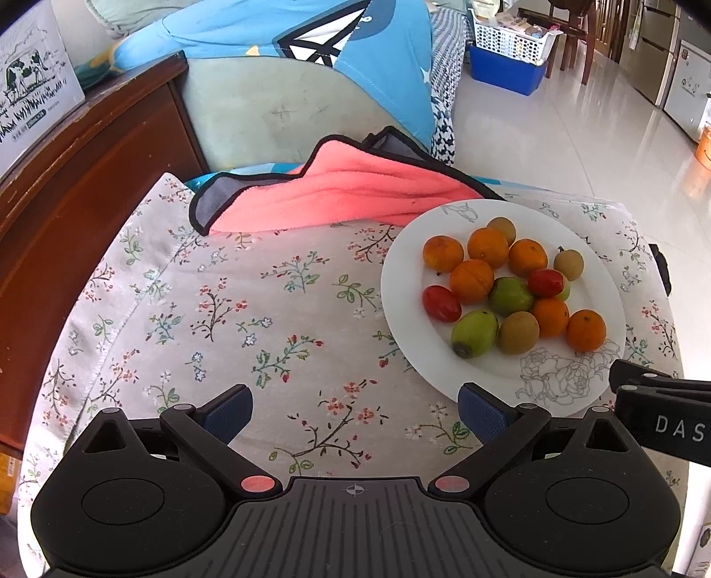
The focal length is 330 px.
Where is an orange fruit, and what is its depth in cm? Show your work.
Pixel: (472, 278)
Edge pixels: (459, 264), (485, 296)
Size in the image = sqrt((485 - 459)^2 + (296 - 264)^2) = 41 px
Actual size ≈ 2.9 cm
Depth = focal length * actual size / size in the image = 330 * 2.9 / 41 = 23.3 cm
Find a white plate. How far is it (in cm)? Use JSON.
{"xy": [556, 378], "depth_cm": 19.3}
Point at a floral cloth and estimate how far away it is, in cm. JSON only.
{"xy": [178, 315], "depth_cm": 26.0}
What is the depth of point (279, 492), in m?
0.060
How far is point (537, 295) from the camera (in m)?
0.210
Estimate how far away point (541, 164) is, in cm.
88.6
